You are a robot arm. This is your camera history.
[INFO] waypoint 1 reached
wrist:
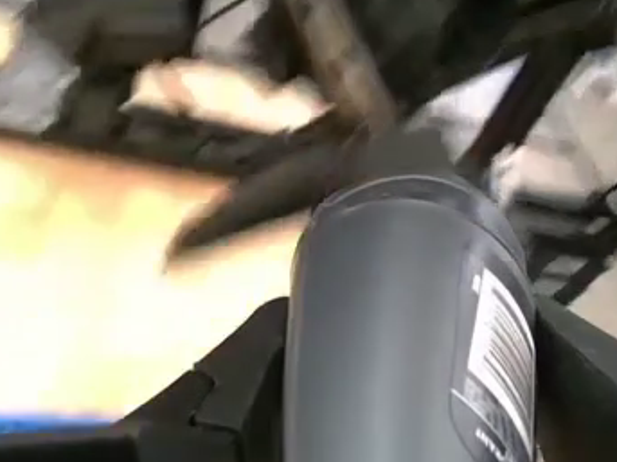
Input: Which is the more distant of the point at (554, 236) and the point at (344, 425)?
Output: The point at (554, 236).
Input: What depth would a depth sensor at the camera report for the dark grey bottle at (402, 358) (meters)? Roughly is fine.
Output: About 0.07 m.
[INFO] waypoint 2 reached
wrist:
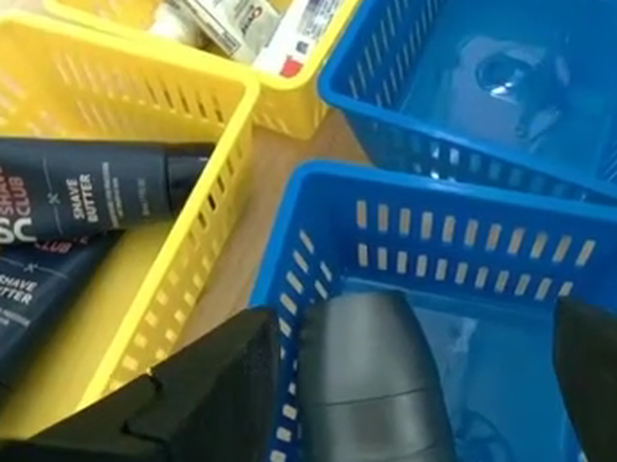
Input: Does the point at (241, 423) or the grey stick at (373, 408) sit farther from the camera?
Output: The grey stick at (373, 408).
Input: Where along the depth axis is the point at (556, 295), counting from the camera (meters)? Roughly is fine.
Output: About 0.19 m.
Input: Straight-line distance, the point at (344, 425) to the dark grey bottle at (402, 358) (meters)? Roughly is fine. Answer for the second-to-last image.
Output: About 0.01 m.
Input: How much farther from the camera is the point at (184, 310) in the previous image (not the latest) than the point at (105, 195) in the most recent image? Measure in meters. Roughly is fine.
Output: 0.22 m.
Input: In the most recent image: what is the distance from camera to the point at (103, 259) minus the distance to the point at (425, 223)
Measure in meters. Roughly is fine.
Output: About 0.05 m.
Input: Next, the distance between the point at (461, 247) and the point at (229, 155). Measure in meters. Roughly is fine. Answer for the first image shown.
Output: About 0.46 m.
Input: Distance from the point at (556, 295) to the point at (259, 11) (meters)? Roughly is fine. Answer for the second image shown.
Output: About 0.17 m.
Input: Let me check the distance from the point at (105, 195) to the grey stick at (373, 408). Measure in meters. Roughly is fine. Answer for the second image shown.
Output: About 0.12 m.
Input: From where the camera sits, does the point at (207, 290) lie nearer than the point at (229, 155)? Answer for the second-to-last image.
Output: Yes.
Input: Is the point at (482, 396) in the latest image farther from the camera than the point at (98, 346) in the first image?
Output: No.
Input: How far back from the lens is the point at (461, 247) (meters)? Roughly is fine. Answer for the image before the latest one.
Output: About 0.08 m.
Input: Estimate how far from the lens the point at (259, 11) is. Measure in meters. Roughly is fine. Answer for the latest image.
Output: About 0.25 m.
